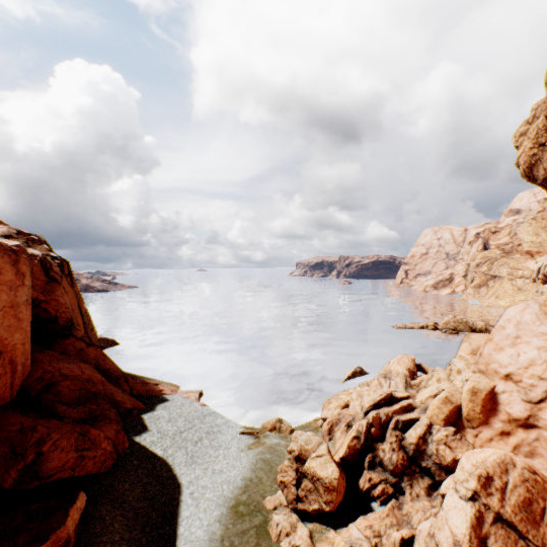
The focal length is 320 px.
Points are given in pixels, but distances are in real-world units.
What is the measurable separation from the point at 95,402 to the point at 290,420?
1368 centimetres

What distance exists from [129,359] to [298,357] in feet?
72.0

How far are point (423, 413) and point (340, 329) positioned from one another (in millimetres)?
41613

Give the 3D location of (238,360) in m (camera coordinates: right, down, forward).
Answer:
(-4.30, 11.14, 41.42)

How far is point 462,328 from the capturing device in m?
53.3

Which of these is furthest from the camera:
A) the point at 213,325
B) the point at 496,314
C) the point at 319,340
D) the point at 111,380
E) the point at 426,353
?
the point at 496,314

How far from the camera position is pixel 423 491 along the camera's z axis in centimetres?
1435

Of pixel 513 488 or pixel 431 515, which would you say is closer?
pixel 513 488

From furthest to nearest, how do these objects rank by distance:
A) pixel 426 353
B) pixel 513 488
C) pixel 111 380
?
pixel 426 353 → pixel 111 380 → pixel 513 488

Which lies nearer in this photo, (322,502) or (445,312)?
(322,502)

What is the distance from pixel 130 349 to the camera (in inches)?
1875

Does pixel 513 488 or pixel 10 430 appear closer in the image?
pixel 513 488

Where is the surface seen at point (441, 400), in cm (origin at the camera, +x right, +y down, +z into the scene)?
(826, 628, 1531)

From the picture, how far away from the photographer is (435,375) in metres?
17.8

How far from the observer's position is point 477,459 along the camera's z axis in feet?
32.0

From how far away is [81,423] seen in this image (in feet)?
58.8

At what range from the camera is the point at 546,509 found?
28.8 feet

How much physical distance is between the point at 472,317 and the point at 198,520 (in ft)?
228

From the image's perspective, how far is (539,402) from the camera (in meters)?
12.6

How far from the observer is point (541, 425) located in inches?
492

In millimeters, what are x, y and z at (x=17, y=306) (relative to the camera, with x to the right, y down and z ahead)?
(-14188, 1898, 19039)

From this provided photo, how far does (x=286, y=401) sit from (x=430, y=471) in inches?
612

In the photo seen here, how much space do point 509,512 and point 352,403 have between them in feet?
40.8
